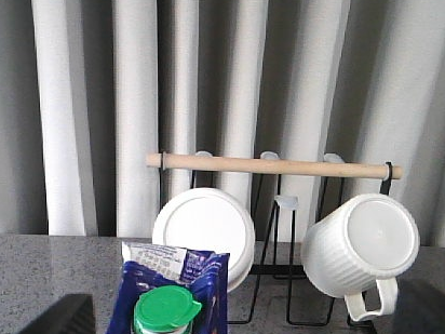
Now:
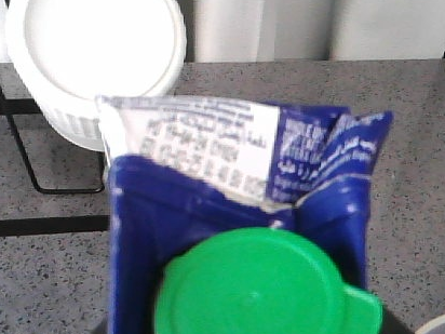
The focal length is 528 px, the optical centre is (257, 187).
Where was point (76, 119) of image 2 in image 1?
[368, 275]
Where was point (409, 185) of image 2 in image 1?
out of view
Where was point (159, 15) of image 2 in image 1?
[408, 224]
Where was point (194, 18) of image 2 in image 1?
hidden
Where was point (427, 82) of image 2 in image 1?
out of view
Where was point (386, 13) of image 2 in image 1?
out of view
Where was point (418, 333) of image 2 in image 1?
out of view
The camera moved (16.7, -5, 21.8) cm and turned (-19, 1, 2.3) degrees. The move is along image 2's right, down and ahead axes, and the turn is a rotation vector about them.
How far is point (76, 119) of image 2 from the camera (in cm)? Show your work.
Same point in image 1: (368, 275)
Lens distortion: small
Corrected for the turn = (368, 275) rotated by (19, -1, -2.3) degrees = (358, 94)
Disparity in x = 358 - 76 = 282 px
Pixels from centre = 358 - 257 = 101 px
Depth = (focal length · move right - pixels from centre · move ahead) / disparity = (528 · 16.7 - 101 · 21.8) / 282 = (8817.6 - 2201.8) / 282 = 6615.8 / 282 = 23.5 cm
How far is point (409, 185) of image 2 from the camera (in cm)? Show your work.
Same point in image 1: out of view, so can't triangulate
Estimated depth ≈ 39.7 cm
